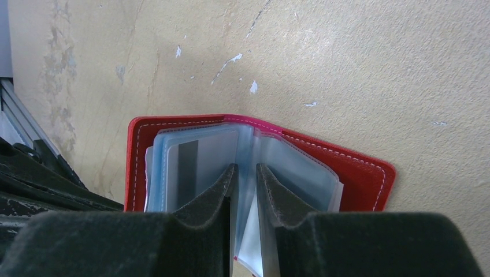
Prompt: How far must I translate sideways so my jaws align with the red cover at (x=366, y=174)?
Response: right 57 millimetres

